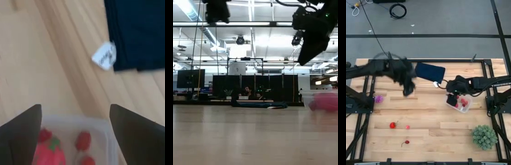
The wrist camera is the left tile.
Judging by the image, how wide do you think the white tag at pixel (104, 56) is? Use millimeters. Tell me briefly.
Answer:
The true width of the white tag at pixel (104, 56) is 38 mm.
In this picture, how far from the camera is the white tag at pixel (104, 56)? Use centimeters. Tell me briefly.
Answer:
The white tag at pixel (104, 56) sits 26.1 cm from the camera.
